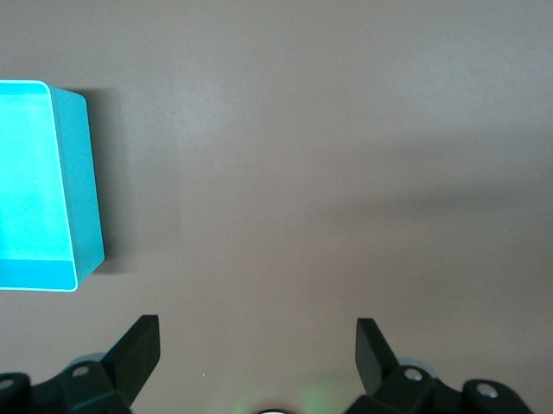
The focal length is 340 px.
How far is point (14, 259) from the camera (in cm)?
63.5
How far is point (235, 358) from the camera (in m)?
0.669
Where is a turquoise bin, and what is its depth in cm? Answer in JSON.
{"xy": [50, 233], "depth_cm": 62.1}
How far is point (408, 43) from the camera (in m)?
0.520
